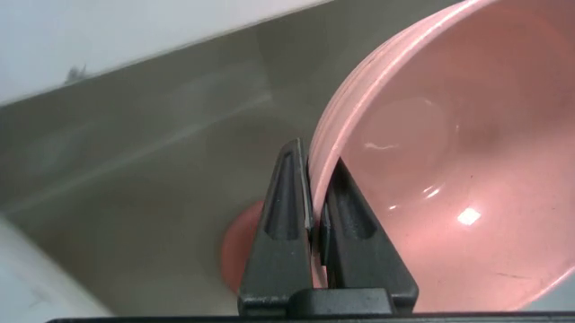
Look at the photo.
### Check which of point 487,300 and point 473,205 is farther from the camera.
The more distant is point 473,205.

### Depth to point 455,248, please.
It's roughly 161 mm from the lens.

### Give me the range from the camera to point 385,156.
163 mm, roughly.

### Let me know whether point 500,257 is farther from the camera than 71 mm.
Yes.

### Work out how far point 490,90 is from the camera's viewpoint.
It's roughly 145 mm from the lens.

